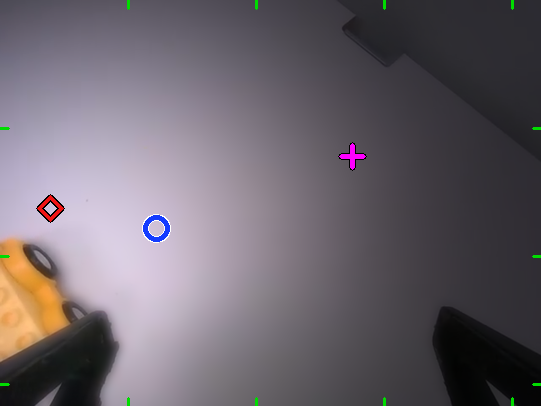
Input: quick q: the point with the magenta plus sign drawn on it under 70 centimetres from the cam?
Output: yes
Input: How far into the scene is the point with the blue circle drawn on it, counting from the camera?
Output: Approximately 25.0 centimetres.
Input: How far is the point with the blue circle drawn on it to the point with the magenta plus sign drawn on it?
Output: Approximately 17.5 centimetres.
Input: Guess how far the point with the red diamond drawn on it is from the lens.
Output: The camera is 24.5 centimetres from the point with the red diamond drawn on it.
